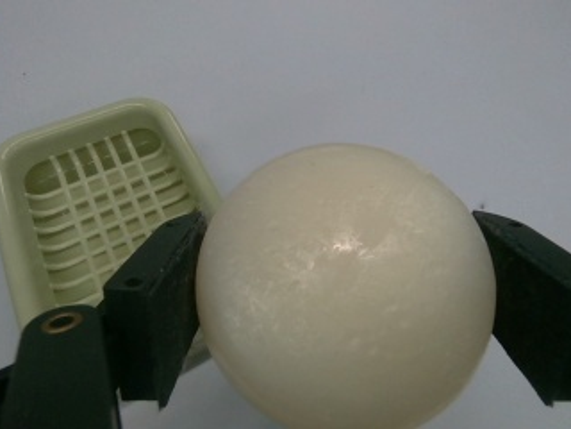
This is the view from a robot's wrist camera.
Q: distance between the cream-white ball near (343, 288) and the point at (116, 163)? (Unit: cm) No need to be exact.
16 cm
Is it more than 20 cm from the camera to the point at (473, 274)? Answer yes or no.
no
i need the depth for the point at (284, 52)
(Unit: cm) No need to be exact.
27 cm
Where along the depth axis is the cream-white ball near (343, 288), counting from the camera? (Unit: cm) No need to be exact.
7 cm
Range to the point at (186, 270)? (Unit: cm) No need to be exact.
8 cm
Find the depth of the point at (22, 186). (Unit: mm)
177 mm
